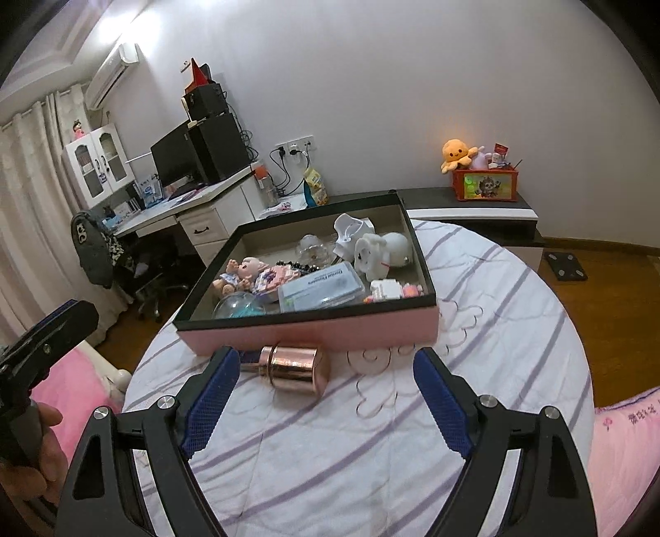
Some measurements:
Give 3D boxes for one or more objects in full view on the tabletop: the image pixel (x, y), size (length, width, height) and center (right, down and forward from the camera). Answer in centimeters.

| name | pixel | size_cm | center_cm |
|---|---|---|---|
| rose gold metal cylinder | [307, 370] | [5.5, 3.0, 4.0] | [-3.0, 9.1, 20.4] |

